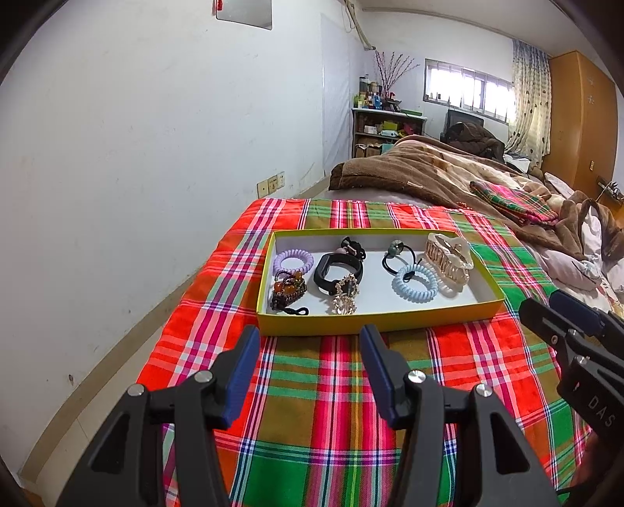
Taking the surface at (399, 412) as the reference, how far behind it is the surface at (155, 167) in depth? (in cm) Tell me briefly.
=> 57.2 centimetres.
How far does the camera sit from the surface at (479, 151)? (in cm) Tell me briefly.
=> Depth: 161.8 centimetres.
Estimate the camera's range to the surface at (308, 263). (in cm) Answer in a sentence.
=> It's roughly 30.0 centimetres from the lens.
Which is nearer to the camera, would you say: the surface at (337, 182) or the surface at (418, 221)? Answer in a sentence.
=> The surface at (418, 221) is in front.
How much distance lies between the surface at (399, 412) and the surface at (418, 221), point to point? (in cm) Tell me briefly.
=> About 38.5 centimetres.
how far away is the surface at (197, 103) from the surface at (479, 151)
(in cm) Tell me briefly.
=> roughly 228.0 centimetres
